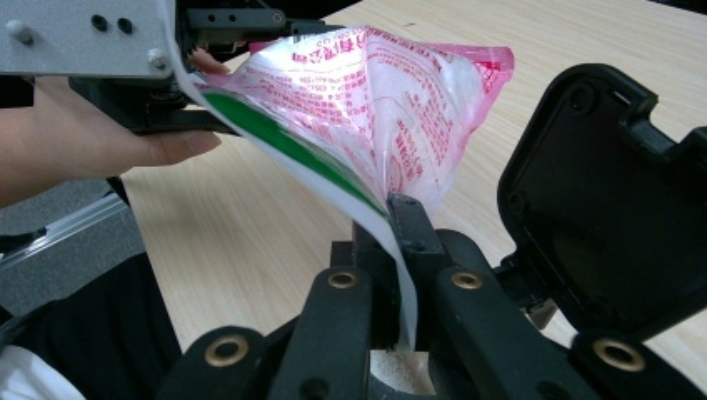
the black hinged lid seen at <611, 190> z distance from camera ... 107 mm
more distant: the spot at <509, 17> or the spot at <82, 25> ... the spot at <509, 17>
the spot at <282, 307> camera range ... 244 mm
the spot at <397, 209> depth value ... 100 mm
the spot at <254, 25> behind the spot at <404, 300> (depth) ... 110 mm
